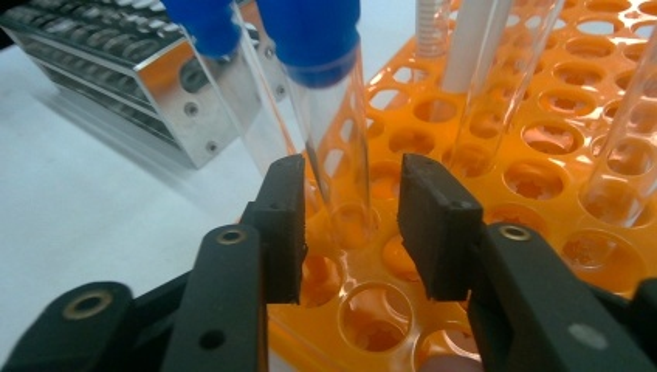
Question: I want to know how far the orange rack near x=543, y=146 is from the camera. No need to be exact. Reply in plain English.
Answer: The orange rack near x=543, y=146 sits 13 cm from the camera.

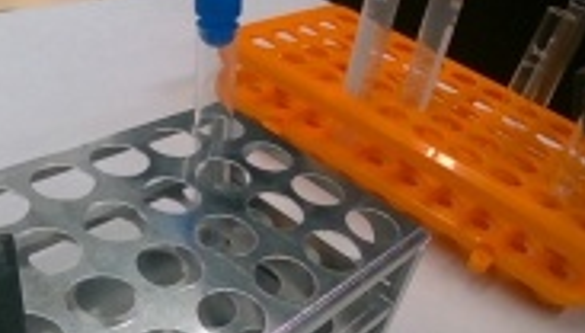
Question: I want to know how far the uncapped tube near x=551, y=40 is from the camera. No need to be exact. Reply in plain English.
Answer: The uncapped tube near x=551, y=40 sits 36 cm from the camera.

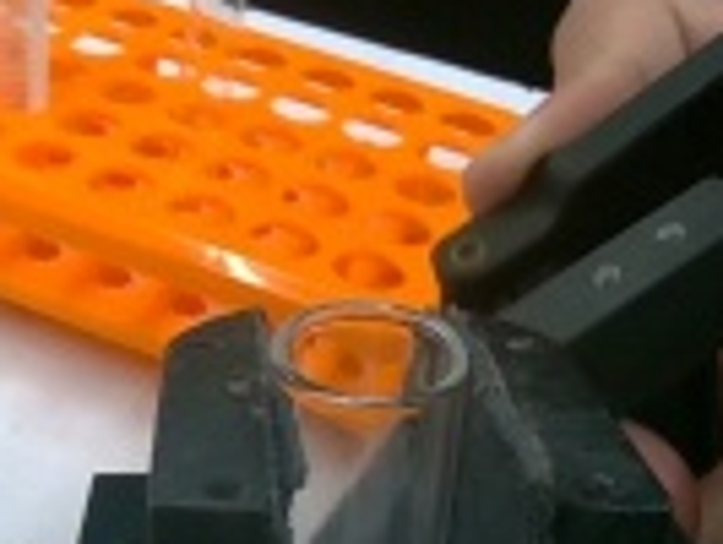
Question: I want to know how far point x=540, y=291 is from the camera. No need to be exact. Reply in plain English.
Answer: Point x=540, y=291 sits 16 cm from the camera.

